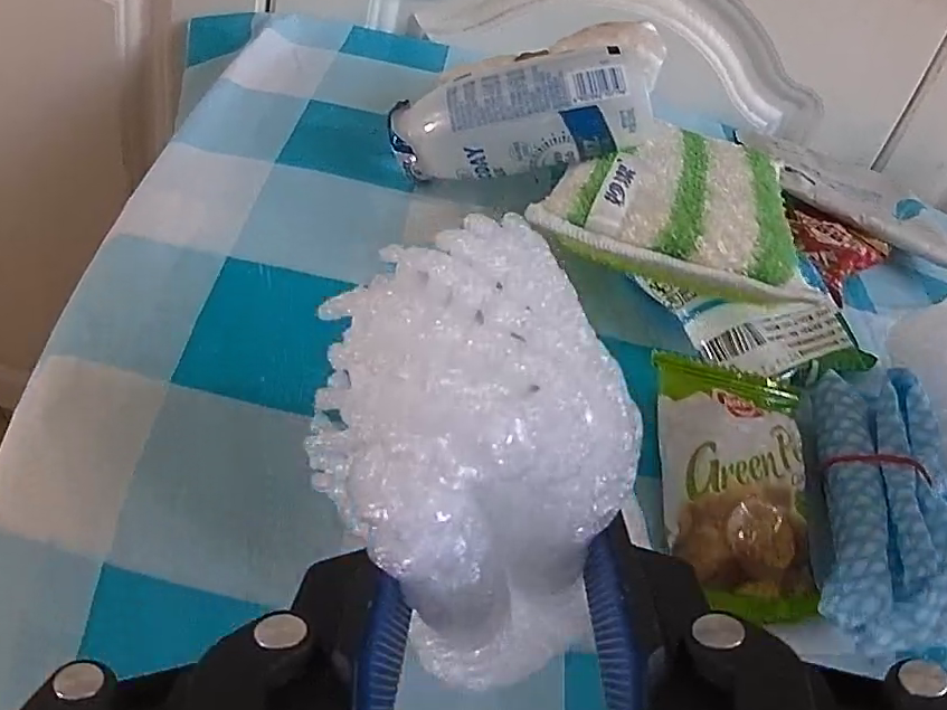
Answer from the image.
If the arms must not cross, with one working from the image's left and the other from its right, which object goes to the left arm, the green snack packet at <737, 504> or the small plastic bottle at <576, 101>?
the small plastic bottle
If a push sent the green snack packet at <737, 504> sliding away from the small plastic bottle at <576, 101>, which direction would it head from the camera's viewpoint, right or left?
right
